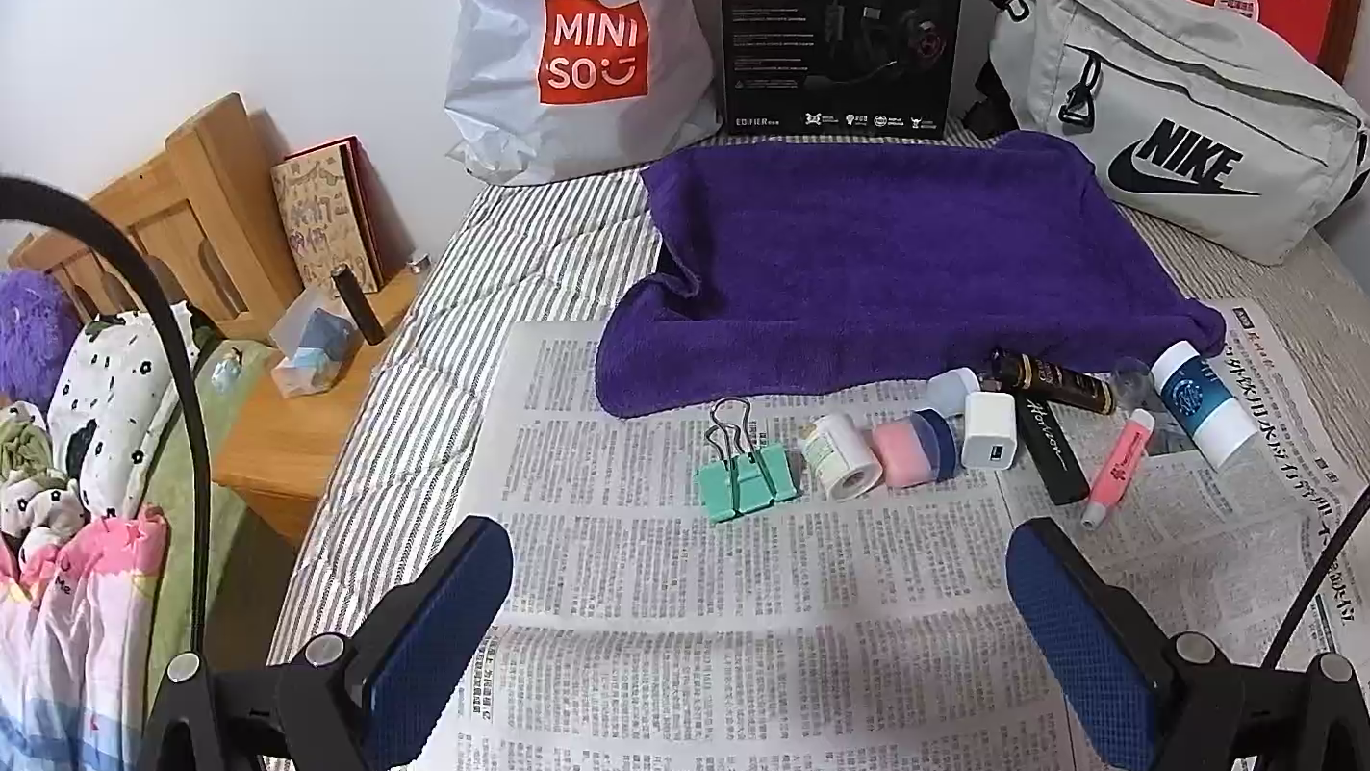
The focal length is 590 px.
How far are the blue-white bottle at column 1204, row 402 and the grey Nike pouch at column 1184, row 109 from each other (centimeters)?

Around 27.4 cm, point to point.

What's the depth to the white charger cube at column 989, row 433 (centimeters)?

26.1 cm.

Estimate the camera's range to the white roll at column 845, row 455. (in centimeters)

It's roughly 25.6 cm from the lens.

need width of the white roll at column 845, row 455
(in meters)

About 0.029 m, judging by the image.

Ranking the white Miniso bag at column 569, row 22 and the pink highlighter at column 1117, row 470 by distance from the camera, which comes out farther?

The white Miniso bag is further.

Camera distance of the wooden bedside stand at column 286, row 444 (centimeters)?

Roughly 50.0 cm from the viewpoint.

